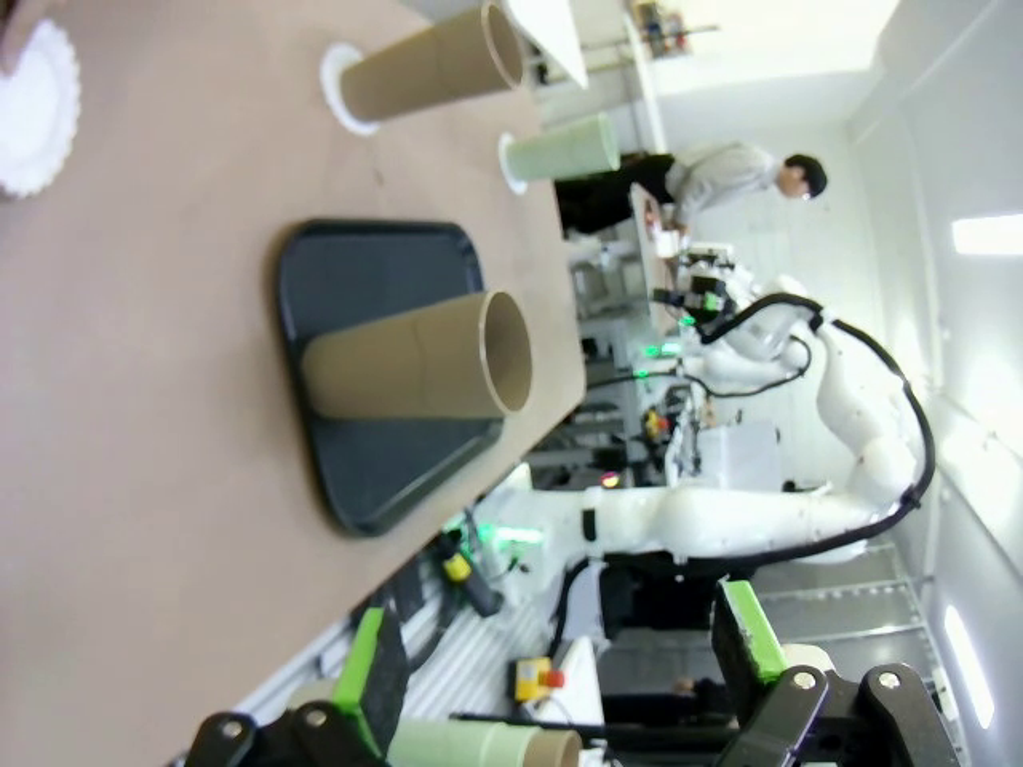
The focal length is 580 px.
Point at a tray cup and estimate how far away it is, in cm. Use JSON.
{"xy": [419, 357], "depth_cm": 36.3}
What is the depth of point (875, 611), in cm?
355.0
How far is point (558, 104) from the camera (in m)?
3.544
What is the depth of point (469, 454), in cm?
63.7
